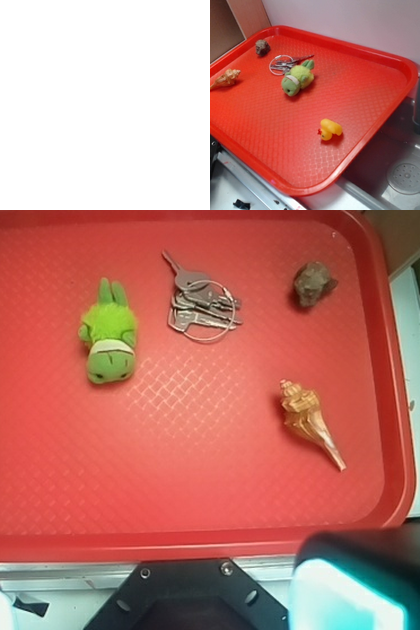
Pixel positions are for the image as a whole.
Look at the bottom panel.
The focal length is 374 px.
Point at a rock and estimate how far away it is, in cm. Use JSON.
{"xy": [314, 284], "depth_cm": 30.4}
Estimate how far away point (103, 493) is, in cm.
29.9
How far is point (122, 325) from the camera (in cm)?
29.2
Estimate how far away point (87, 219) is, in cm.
32.3
